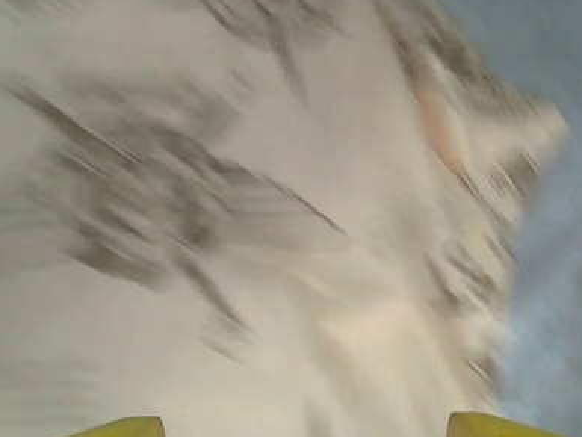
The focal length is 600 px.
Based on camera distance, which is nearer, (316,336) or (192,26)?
(316,336)

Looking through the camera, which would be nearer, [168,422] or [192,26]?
[168,422]

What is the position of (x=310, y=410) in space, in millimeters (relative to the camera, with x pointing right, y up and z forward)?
(9, -91, 279)

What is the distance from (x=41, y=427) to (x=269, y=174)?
0.156m

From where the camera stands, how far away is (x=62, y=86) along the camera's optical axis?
0.292 m

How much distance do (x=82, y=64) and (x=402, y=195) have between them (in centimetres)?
17.7

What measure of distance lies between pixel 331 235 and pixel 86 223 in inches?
4.69

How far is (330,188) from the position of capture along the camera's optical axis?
30.9 centimetres

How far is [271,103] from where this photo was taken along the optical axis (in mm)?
314

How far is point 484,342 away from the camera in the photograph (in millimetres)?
307

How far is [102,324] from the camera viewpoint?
267 mm

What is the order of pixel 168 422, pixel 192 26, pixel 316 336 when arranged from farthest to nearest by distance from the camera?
1. pixel 192 26
2. pixel 316 336
3. pixel 168 422

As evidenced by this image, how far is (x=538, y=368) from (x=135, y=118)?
0.804 ft

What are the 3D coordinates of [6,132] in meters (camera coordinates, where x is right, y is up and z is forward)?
(-0.134, 0.041, 0.280)

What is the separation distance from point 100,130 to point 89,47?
0.148ft

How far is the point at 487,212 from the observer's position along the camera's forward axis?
32.6 cm

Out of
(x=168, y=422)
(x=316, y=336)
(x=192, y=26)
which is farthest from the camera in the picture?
(x=192, y=26)

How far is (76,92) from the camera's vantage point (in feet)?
0.959

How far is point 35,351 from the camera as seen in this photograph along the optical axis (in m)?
0.260

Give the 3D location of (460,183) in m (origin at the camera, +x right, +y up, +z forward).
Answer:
(0.094, 0.019, 0.327)

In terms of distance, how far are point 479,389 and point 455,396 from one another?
0.046ft

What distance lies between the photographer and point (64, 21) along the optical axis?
0.985 feet

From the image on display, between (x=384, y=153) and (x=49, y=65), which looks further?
(x=384, y=153)
